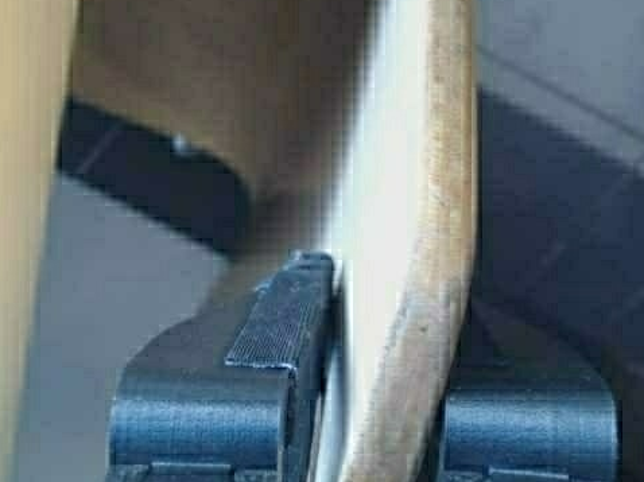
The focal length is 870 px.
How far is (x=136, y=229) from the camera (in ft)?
3.19

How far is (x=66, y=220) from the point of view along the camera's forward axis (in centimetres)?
96.1

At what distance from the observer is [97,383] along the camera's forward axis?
2.822 ft

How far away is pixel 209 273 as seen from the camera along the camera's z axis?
989 mm

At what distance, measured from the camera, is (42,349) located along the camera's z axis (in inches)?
34.31

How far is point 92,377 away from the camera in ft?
2.84
